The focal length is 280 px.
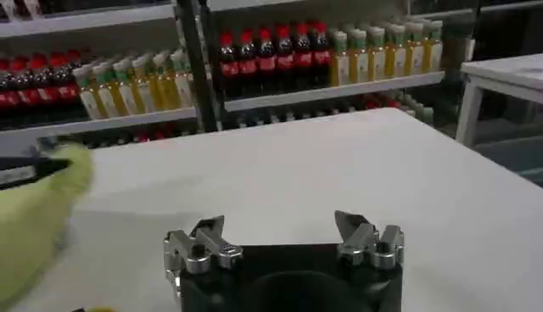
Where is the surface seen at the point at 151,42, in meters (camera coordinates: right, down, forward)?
(-0.565, -0.543, 1.277)

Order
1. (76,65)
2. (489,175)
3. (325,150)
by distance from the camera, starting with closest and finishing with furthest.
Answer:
(489,175)
(325,150)
(76,65)

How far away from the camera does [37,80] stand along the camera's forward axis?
1.028 m

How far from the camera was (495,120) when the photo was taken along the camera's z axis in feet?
7.080

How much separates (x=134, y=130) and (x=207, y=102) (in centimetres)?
52.7

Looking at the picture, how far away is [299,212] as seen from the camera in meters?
0.355

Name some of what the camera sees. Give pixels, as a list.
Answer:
- shirt [35, 220]

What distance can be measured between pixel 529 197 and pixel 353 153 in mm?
233

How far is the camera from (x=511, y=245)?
274 millimetres

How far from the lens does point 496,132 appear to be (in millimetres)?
2028

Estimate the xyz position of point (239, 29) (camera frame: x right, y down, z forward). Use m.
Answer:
(-0.161, -0.604, 1.280)

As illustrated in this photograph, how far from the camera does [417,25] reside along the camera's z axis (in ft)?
3.505

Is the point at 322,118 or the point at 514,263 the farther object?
the point at 322,118

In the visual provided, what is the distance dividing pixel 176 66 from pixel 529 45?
221.8cm

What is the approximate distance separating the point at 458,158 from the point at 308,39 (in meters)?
0.796

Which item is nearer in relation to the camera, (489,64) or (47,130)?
(489,64)

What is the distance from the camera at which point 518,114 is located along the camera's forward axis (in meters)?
2.033

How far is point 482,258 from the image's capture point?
264mm
